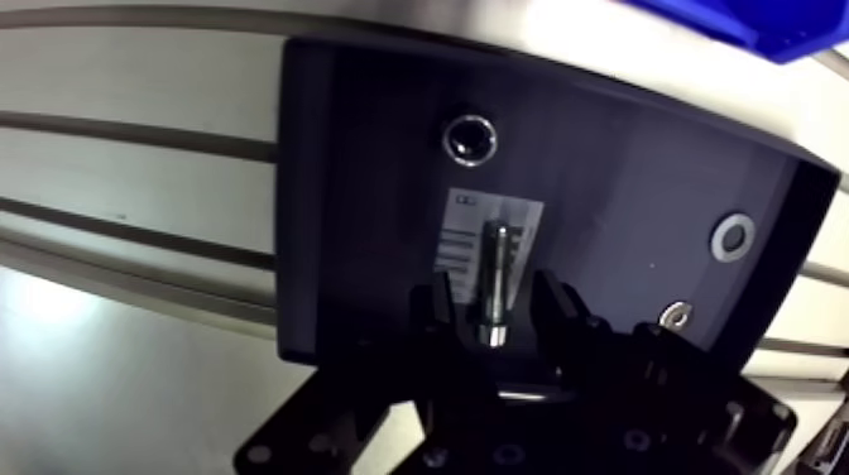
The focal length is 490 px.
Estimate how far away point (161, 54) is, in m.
0.160
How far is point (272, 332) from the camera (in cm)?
21.1
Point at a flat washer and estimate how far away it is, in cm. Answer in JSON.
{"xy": [735, 236], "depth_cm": 17.5}
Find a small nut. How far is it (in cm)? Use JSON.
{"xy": [677, 315], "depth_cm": 19.8}
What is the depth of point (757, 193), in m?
0.165
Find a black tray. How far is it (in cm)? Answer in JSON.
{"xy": [353, 190], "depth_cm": 17.7}
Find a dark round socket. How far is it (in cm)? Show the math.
Location: (470, 138)
Edge pixels: (442, 140), (497, 140)
Size in pixels = 497 - 442 = 55 px
Actual size ≈ 1.8 cm
Depth = focal length · actual size / size in pixels = 490 · 1.8 / 55 = 16.0 cm
